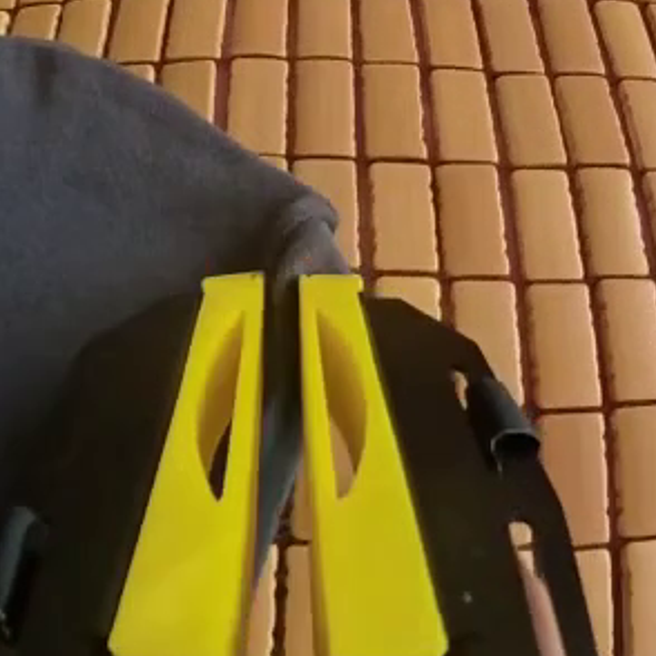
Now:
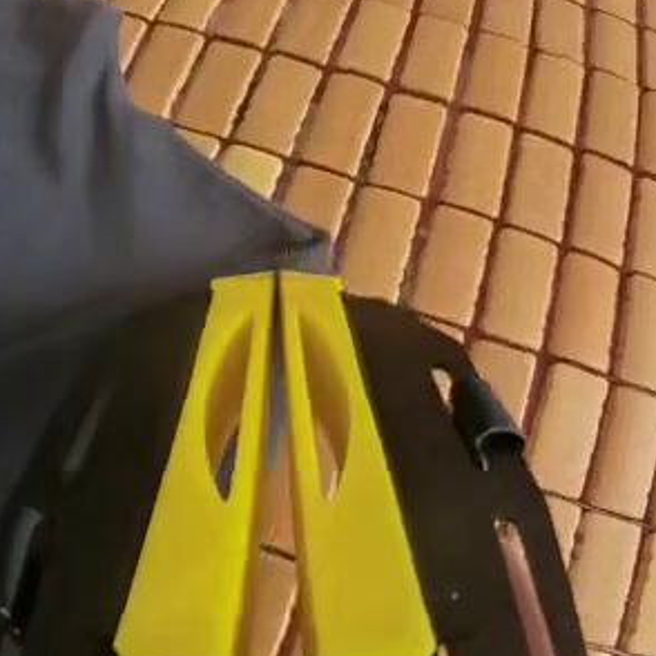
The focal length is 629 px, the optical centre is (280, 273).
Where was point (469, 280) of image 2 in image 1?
[151, 31]
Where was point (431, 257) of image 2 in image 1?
[119, 27]
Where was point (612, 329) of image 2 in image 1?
[283, 25]
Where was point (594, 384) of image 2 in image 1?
[273, 66]
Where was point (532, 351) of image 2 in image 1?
[212, 60]
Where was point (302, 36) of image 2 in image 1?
out of view
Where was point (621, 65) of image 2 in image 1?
out of view
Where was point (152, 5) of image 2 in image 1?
out of view
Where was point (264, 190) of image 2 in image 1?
out of view
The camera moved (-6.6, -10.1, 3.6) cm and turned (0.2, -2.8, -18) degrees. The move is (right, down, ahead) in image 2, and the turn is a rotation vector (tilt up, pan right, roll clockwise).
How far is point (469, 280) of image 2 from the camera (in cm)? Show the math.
In image 1: (151, 31)
Lens distortion: too large to triangulate
Estimated depth ≈ 19.0 cm
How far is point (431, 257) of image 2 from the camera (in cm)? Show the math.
In image 1: (119, 27)
Lens distortion: too large to triangulate
Estimated depth ≈ 19.3 cm
